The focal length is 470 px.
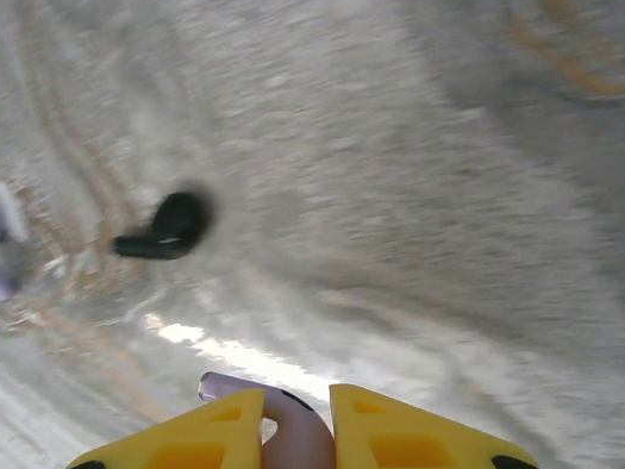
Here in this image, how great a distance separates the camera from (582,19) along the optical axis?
0.316 ft

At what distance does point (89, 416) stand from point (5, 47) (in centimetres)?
12.0

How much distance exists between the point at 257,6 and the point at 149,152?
4.9 centimetres

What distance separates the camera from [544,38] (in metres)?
0.10

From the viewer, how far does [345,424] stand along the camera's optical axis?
74 millimetres

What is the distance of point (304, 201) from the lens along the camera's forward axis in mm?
119

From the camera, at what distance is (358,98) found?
0.11m

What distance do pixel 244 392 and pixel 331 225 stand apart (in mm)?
48

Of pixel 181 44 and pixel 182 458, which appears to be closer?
pixel 182 458

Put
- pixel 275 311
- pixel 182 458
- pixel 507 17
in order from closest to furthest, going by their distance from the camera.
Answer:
pixel 182 458 < pixel 507 17 < pixel 275 311

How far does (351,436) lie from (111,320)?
10.0 cm

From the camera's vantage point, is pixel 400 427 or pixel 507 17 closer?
pixel 400 427

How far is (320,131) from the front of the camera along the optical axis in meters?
0.12

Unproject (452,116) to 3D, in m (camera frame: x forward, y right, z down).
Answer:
(0.106, 0.032, -0.027)

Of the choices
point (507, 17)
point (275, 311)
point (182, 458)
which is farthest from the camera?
point (275, 311)

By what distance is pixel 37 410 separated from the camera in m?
0.16

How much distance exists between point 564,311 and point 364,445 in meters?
0.07

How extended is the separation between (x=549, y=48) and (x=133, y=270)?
0.12 meters

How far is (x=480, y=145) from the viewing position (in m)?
0.11

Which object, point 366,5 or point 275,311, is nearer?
point 366,5

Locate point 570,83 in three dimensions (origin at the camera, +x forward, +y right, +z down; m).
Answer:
(0.099, 0.054, -0.032)

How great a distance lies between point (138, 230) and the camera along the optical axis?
5.27 inches

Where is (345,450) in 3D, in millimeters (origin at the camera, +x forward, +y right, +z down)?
(66, 5, 31)
